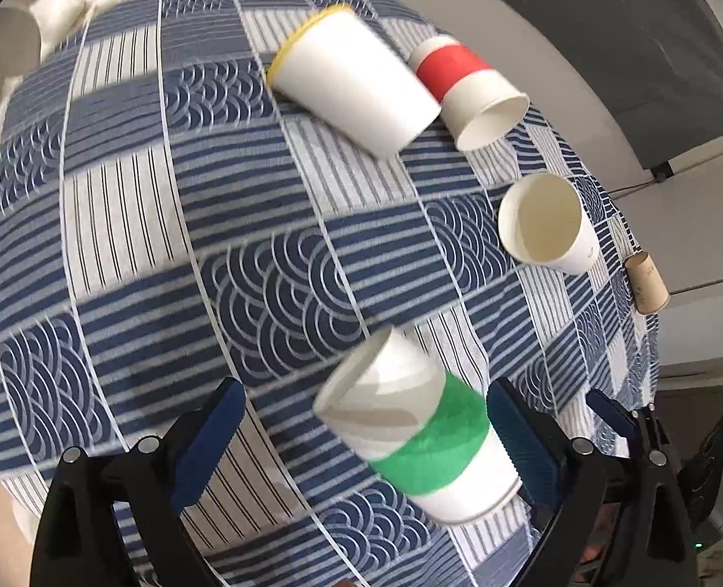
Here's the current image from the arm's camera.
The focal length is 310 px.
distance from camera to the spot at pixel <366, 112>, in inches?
6.0 inches
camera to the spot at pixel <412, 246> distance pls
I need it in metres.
0.196 metres
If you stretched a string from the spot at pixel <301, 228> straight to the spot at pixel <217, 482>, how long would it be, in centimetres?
14.4 centimetres
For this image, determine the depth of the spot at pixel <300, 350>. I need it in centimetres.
15.7 centimetres
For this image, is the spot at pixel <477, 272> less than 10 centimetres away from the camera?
No
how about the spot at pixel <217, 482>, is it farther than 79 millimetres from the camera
Yes
